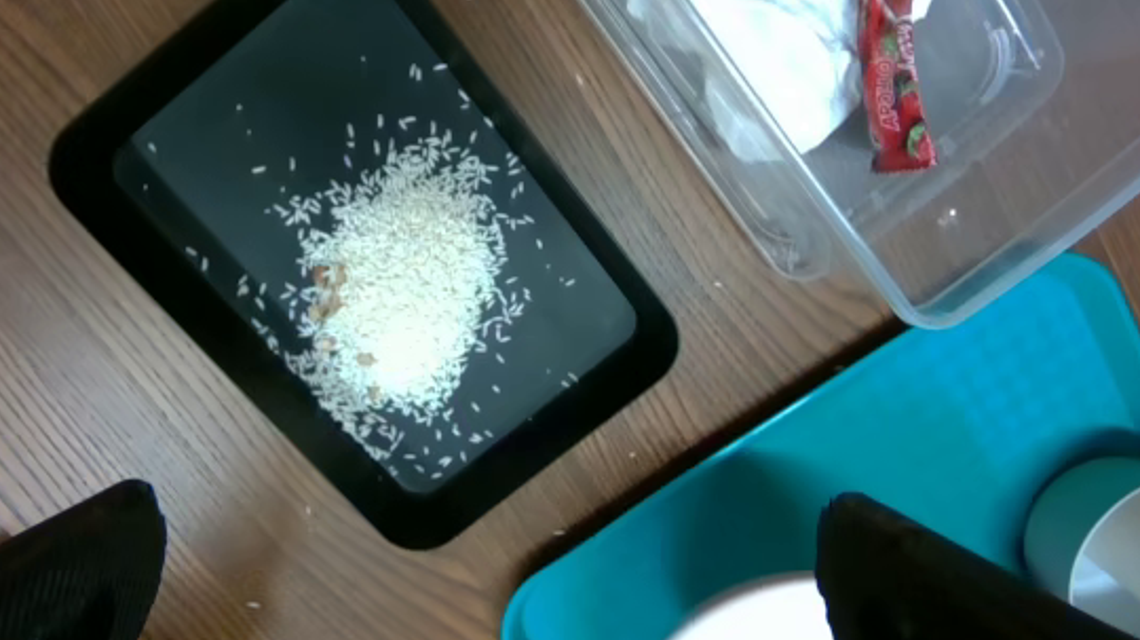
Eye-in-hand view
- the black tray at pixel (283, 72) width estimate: 20.6 centimeters.
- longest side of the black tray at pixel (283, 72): 29.7 centimeters.
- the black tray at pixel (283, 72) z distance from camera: 34.0 centimeters.
